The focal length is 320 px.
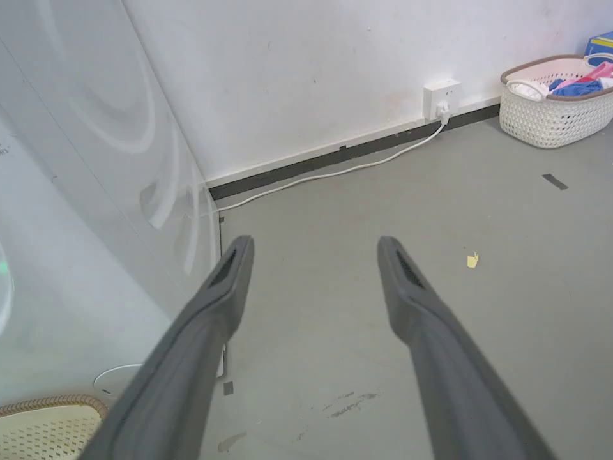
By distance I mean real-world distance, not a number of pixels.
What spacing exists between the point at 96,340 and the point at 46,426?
181 mm

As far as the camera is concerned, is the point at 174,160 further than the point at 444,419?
Yes

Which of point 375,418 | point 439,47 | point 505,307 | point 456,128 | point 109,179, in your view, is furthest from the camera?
point 456,128

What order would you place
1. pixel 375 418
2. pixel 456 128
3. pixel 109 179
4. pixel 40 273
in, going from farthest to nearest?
pixel 456 128 → pixel 375 418 → pixel 109 179 → pixel 40 273

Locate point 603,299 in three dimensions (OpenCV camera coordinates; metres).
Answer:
(0.499, 0.118, 0.508)

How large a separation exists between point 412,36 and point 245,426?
2.965ft

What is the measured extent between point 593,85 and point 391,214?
61.2 centimetres

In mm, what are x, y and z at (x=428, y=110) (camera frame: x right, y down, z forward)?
(344, -337, 875)

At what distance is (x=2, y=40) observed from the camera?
22.1cm

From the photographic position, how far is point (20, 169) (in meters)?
0.234

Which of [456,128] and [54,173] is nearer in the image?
[54,173]

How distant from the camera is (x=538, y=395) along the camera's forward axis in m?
0.437

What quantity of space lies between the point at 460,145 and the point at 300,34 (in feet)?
1.748

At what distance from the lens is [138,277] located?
33.7cm

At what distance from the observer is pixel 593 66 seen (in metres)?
0.822

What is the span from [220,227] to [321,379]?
48.3cm

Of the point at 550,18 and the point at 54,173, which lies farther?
the point at 550,18

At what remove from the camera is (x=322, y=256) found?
696 mm

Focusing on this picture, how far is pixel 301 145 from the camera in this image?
2.855ft

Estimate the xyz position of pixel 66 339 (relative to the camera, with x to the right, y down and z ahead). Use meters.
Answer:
(-0.285, 0.130, 0.365)

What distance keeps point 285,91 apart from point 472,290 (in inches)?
24.07

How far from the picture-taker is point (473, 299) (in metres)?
0.562

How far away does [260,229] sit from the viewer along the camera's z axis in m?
0.791
